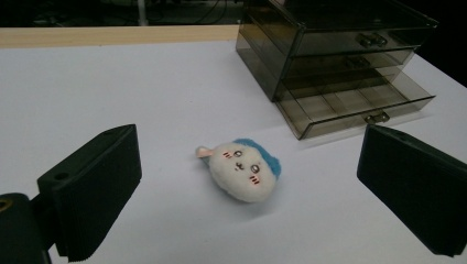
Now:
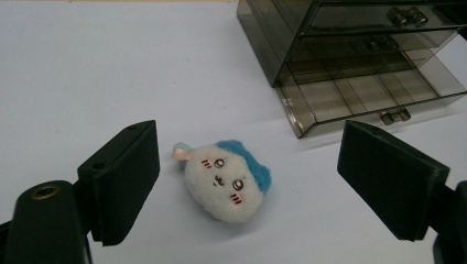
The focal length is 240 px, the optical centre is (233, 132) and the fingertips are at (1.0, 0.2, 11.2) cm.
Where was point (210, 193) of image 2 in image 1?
[233, 176]
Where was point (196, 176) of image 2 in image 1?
[220, 164]
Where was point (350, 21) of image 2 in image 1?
[328, 44]
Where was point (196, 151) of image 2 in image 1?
[217, 147]
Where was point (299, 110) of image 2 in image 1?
[297, 118]
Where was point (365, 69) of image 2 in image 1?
[346, 85]
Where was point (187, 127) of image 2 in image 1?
[205, 134]
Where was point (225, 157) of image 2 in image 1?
[242, 149]
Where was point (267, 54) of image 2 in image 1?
[265, 77]
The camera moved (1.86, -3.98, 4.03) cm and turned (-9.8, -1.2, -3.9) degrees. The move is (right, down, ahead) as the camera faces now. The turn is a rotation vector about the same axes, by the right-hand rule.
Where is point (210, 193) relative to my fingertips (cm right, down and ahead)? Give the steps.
Match in image 1: (233, 176)
Lens distortion: small
With the camera's turn undone = (233, 176) rotated by (9.8, 1.2, 3.9) degrees = (236, 135)
Parallax in y = 135 - 193 = -58 px
Pixels from centre = 135 - 132 = 3 px
Depth = (focal length × move down - pixels from centre × move ahead) / parallax = (240 × (-3.98) - 3 × 4.03) / (-58) = (-955.2 - 12.09) / (-58) = -967.29 / (-58) = 16.7 cm
Right of the camera = (x - centre x) × depth / focal length = (210 - 233) × 16.7 / 240 = -1.6 cm
Down from the camera = (y - centre y) × depth / focal length = (193 - 132) × 16.7 / 240 = 4.2 cm
Offset = (right, down, depth) - fingertips = (-1.6, 4.2, 16.7) - (1.0, 0.2, 11.2) = (-2.6, 4.0, 5.5) cm
Between the fingers? no
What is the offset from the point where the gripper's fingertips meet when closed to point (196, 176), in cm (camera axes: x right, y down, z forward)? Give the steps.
Match in image 1: (220, 164)
Lens distortion: small
With the camera's turn undone = (220, 164) rotated by (9.8, 1.2, 3.9) degrees = (224, 122)
Parallax in y = 122 - 176 = -54 px
Pixels from centre = 122 - 132 = -10 px
Depth = (focal length × move down - pixels from centre × move ahead) / parallax = (240 × (-3.98) - (-10) × 4.03) / (-54) = (-955.2 - (-40.3)) / (-54) = -914.9 / (-54) = 16.9 cm
Right of the camera = (x - centre x) × depth / focal length = (196 - 233) × 16.9 / 240 = -2.6 cm
Down from the camera = (y - centre y) × depth / focal length = (176 - 132) × 16.9 / 240 = 3.1 cm
Offset = (right, down, depth) - fingertips = (-2.6, 3.1, 16.9) - (1.0, 0.2, 11.2) = (-3.6, 2.9, 5.7) cm
Between the fingers? no
